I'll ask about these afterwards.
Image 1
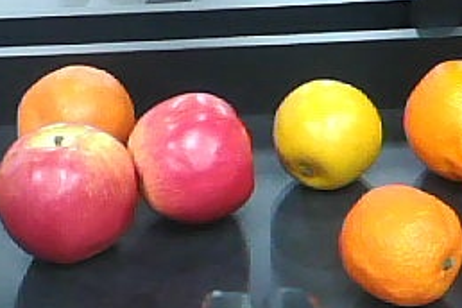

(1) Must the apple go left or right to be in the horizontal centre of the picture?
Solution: right
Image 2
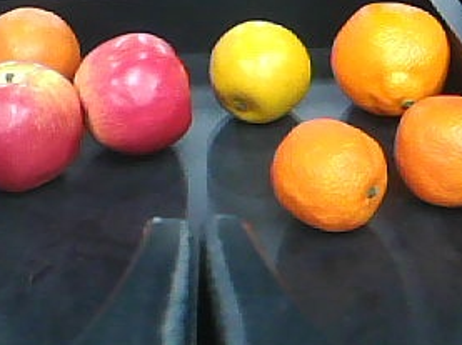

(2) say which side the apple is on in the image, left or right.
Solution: left
